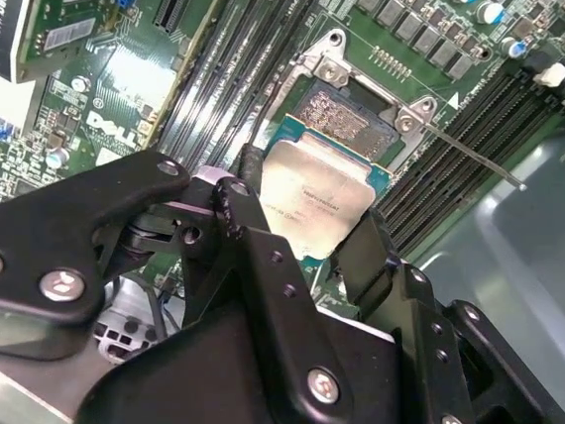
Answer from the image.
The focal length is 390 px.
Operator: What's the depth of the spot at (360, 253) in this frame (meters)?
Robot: 0.141 m
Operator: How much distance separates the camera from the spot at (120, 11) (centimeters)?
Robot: 17.4 cm
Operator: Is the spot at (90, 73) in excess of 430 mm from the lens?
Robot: No
